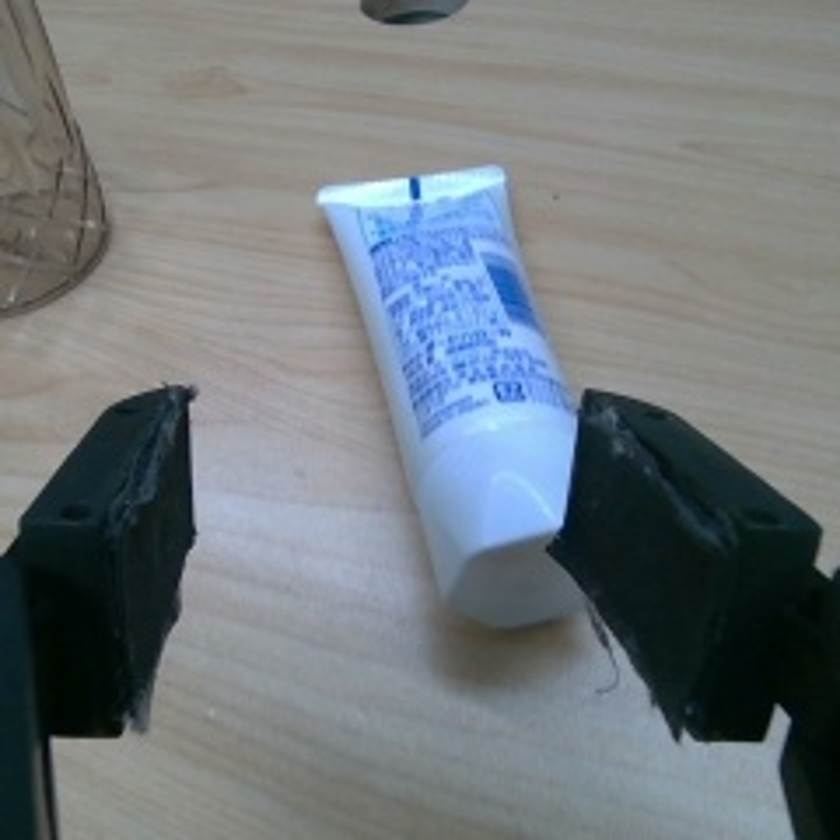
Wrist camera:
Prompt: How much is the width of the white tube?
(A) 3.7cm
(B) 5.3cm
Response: (A) 3.7cm

